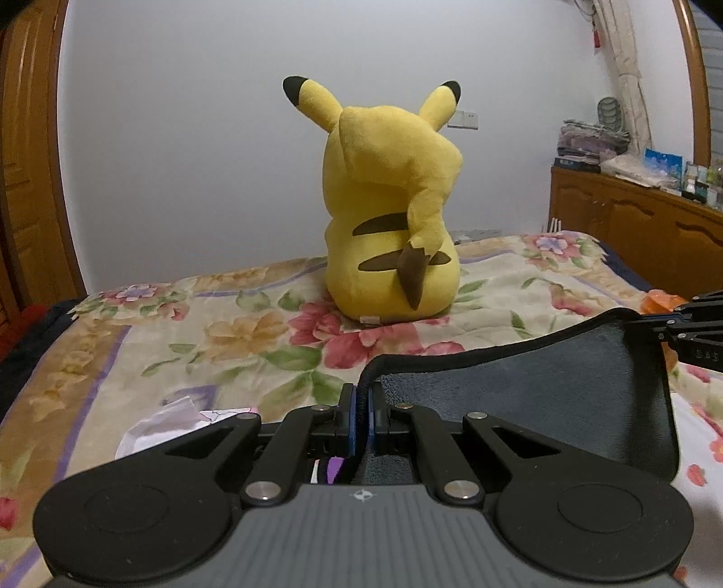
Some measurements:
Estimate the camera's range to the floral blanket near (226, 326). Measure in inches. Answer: 22.0 in
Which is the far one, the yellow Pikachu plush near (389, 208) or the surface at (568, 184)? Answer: the surface at (568, 184)
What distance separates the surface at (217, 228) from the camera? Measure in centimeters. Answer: 136.2 cm
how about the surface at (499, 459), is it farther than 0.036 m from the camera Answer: yes
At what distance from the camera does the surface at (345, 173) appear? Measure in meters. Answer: 0.478 m
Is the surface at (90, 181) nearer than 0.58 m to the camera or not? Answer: no
